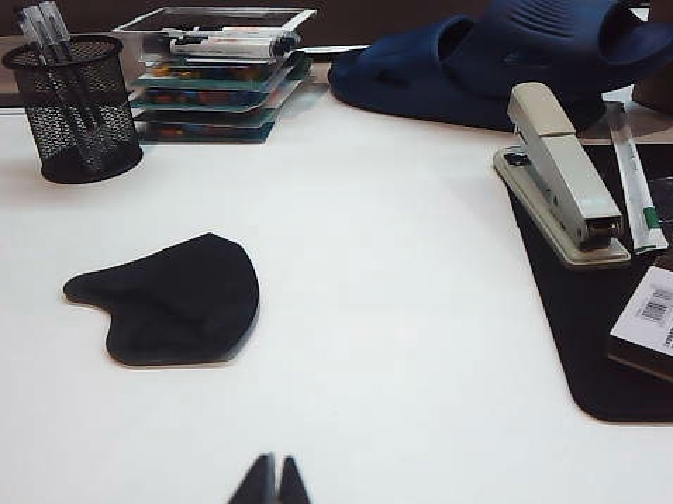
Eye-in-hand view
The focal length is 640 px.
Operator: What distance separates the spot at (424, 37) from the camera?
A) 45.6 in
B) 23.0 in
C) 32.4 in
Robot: B) 23.0 in
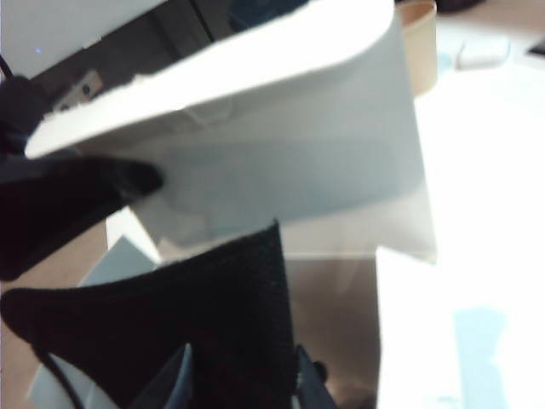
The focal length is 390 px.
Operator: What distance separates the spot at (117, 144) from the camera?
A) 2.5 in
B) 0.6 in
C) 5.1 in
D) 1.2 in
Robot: C) 5.1 in
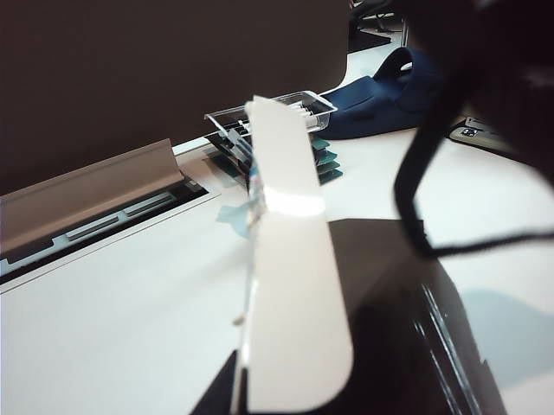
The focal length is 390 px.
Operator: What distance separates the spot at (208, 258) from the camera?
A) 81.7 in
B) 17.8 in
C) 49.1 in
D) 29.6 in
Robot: B) 17.8 in
